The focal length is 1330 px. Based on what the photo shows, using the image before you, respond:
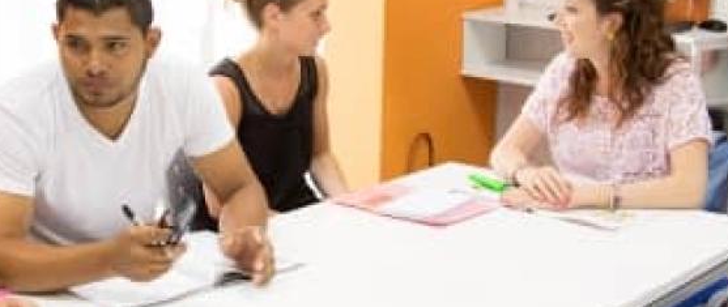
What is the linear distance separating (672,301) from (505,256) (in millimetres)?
294

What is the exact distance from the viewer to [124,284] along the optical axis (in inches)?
84.8

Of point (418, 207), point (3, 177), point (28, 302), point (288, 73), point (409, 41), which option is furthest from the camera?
point (409, 41)

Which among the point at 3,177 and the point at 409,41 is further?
the point at 409,41

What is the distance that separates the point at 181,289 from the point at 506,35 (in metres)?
2.85

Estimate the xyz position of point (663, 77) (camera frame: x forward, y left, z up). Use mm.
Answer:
(2938, -648, 165)

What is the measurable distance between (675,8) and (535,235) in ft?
6.76

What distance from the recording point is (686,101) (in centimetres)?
289

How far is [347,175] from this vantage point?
15.0 feet

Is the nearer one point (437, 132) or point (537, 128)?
point (537, 128)

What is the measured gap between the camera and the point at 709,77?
13.6 feet

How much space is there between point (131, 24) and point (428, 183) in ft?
2.78

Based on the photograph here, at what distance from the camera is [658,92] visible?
2922 millimetres

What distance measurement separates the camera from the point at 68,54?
234 cm

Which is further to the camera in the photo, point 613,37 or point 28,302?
point 613,37

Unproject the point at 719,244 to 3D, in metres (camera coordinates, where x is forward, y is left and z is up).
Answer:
(2.54, -0.66, -0.17)

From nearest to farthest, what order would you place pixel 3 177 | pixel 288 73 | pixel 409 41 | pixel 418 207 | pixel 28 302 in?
pixel 28 302
pixel 3 177
pixel 418 207
pixel 288 73
pixel 409 41

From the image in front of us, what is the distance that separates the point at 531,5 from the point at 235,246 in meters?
2.75

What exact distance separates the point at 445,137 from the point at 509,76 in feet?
1.13

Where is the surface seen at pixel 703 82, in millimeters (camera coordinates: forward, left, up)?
(4119, -1029, 215)

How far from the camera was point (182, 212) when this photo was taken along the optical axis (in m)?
2.62

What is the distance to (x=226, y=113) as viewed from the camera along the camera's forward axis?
9.54 feet

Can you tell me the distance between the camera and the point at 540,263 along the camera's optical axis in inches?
93.4
